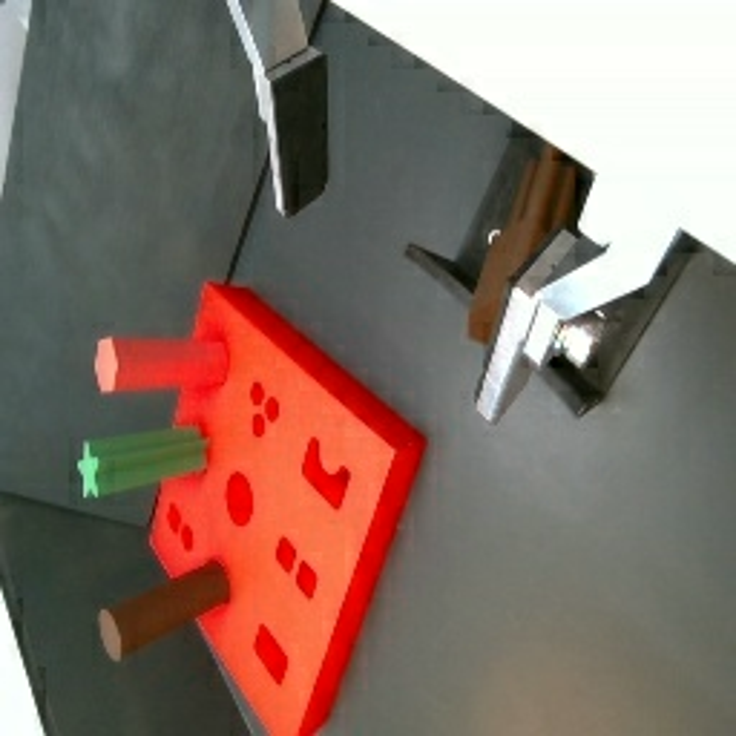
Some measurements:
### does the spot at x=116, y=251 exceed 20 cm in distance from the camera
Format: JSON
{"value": true}

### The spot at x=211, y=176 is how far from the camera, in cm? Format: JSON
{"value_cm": 42.9}

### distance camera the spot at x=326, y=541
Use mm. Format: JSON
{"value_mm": 342}

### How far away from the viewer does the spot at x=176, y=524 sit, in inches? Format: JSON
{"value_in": 18.4}

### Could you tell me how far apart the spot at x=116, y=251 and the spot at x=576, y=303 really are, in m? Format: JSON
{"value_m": 0.456}

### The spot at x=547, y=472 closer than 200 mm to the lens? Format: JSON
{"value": false}

